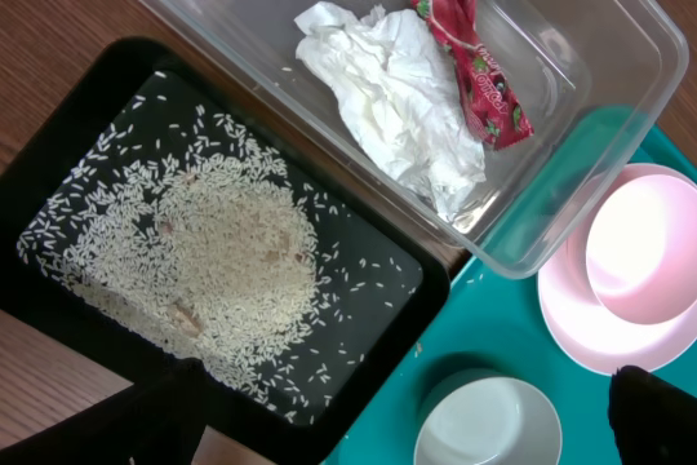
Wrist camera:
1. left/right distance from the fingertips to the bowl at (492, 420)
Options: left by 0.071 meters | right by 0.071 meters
right by 0.071 meters
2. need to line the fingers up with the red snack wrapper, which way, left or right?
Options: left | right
right
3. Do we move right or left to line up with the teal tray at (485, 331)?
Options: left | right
right
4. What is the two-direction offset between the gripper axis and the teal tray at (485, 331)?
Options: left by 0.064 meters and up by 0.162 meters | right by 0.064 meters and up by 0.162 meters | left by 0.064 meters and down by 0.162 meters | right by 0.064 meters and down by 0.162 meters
right by 0.064 meters and down by 0.162 meters
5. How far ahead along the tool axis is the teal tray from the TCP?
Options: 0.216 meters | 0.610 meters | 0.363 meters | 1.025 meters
0.216 meters
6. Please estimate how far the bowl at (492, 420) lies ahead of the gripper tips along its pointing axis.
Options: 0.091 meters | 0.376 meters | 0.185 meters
0.185 meters
